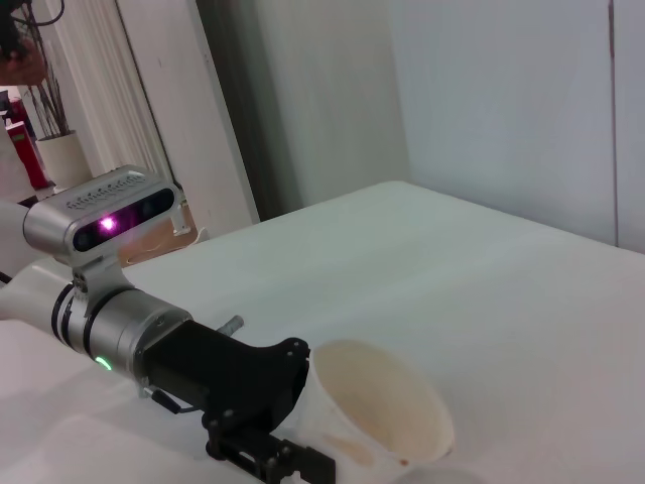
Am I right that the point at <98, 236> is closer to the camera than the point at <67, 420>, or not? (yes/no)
yes
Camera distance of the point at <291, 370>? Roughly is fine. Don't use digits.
thirty-seven centimetres
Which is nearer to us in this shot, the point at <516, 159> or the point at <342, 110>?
the point at <516, 159>
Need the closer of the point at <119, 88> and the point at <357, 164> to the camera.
the point at <357, 164>
